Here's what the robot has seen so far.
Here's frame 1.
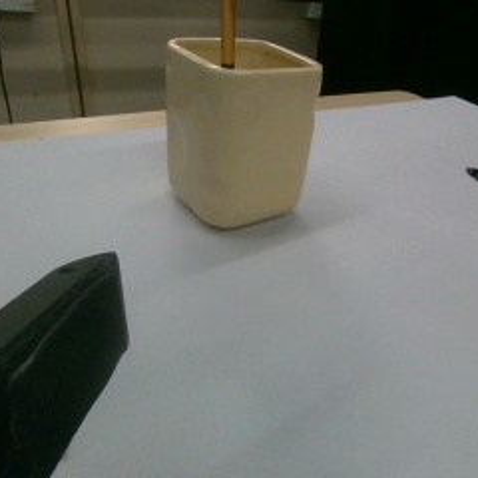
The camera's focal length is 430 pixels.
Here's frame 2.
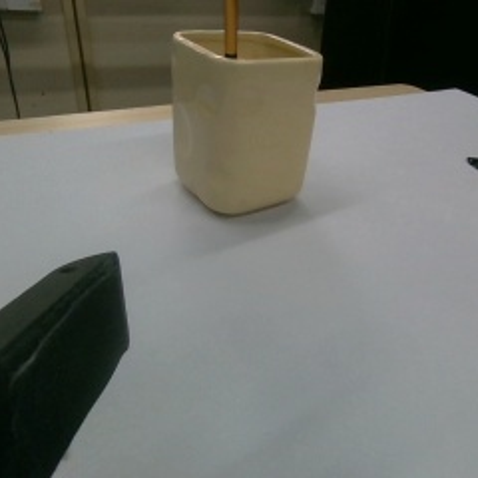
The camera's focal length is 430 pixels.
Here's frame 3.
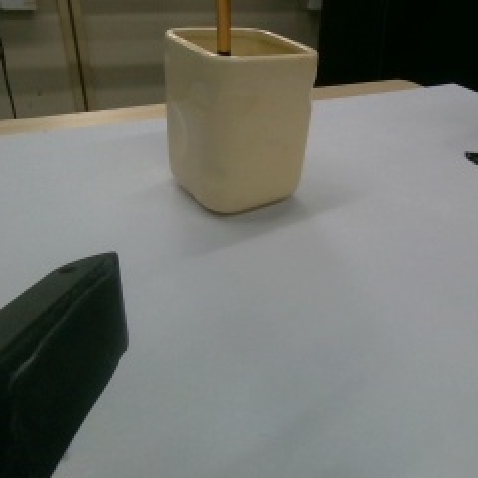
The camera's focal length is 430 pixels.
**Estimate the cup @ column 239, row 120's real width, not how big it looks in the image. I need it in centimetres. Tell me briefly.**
Roughly 9.8cm.

